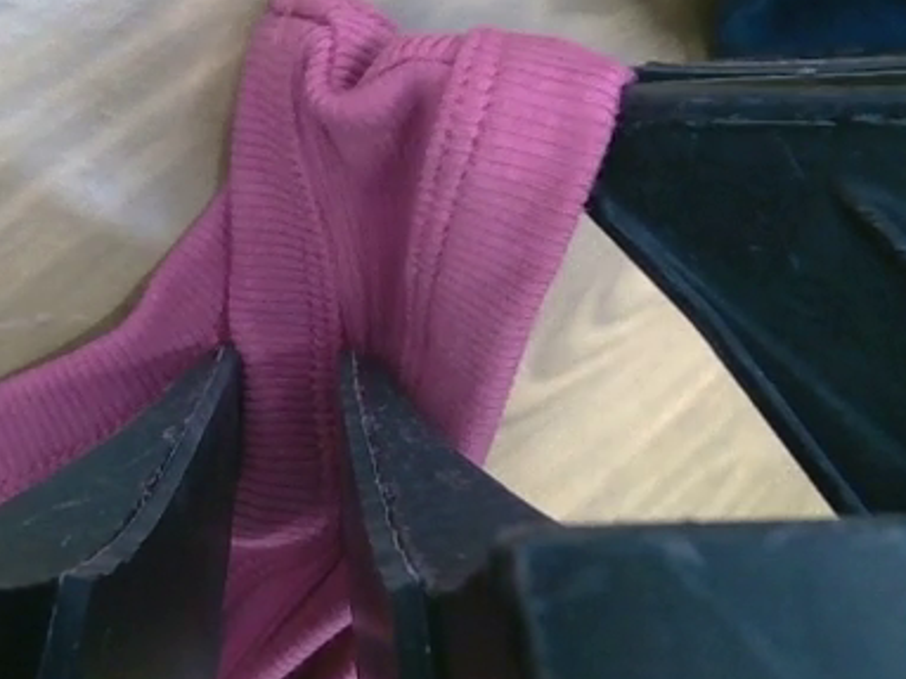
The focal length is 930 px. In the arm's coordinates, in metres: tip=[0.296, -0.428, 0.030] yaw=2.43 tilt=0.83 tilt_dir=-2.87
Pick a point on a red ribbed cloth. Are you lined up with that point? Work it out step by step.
Red ribbed cloth: pixel (393, 218)
Where the gripper would land if lowered straight down: (287, 369)
Gap right in the picture ~ 0.006 m
Gap up in the picture ~ 0.027 m
Picture right, in the arm's axes = (cos(yaw), sin(yaw)) = (cos(2.43), sin(2.43)) = (-0.757, 0.653)
Picture up, in the arm's axes = (-sin(yaw), cos(yaw)) = (-0.653, -0.757)
Move = gap right * picture right + gap up * picture up = 0.006 * (-0.757, 0.653) + 0.027 * (-0.653, -0.757) = (-0.022, -0.017) m
Target = tip + move = (0.296, -0.428) + (-0.022, -0.017) = (0.274, -0.445) m
Distance to move = sqrt((-0.022)**2 + (-0.017)**2) = 0.028 m
Lined up (within 0.02 m)? 0.028 >= 0.02, so no
